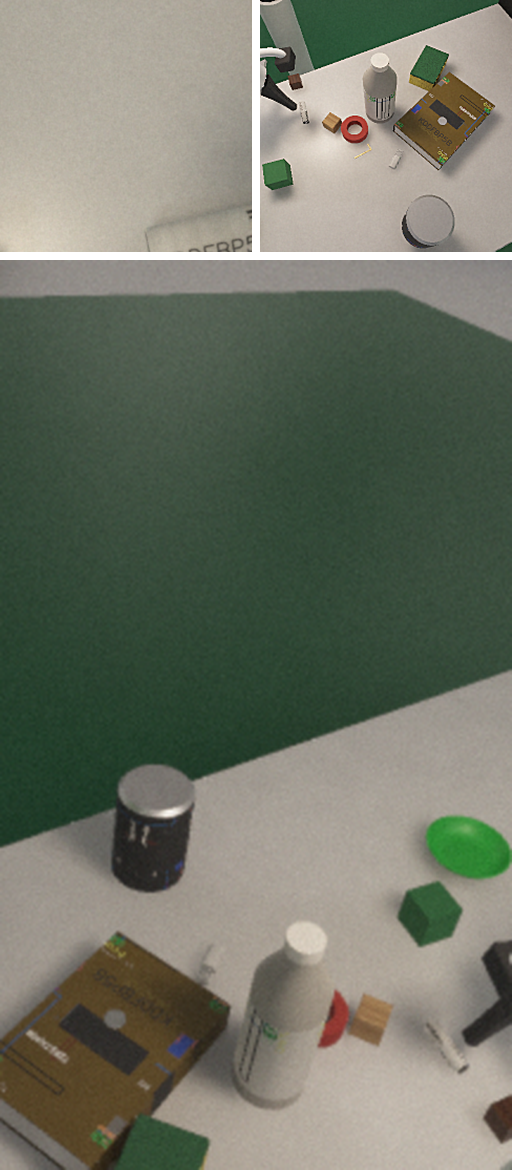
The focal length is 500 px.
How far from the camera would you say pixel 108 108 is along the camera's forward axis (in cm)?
14.0

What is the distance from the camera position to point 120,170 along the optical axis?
0.136 metres

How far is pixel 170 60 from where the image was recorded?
142 millimetres

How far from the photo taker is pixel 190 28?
0.143 metres
